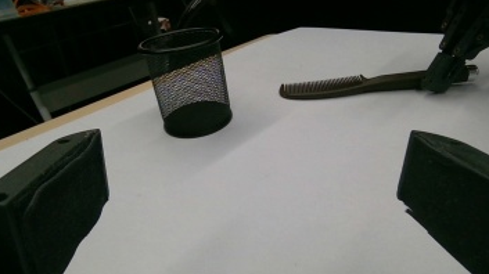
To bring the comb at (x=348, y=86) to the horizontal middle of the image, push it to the left.
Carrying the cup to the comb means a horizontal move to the right in the frame.
